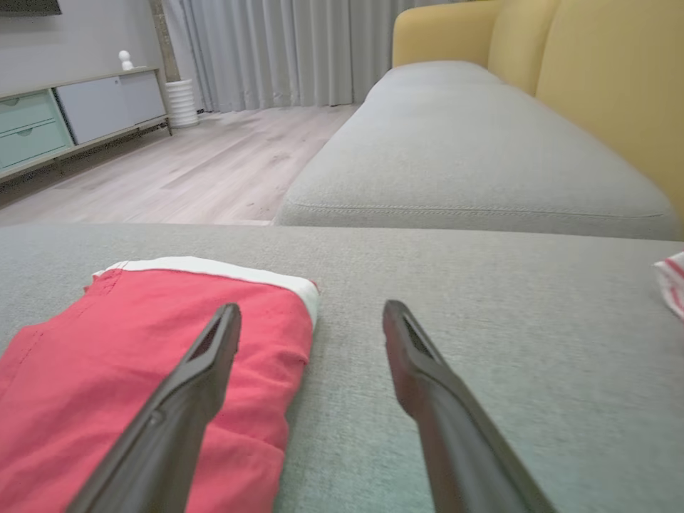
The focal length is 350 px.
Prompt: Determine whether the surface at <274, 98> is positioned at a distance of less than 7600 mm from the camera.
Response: Yes.

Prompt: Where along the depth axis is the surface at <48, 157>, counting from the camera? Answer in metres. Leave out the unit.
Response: 1.774

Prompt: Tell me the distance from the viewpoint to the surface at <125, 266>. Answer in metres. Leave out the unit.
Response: 0.208

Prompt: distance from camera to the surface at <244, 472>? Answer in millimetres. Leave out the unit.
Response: 113

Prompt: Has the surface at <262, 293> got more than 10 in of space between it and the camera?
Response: No.

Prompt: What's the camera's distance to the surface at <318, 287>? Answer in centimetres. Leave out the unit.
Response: 24.9

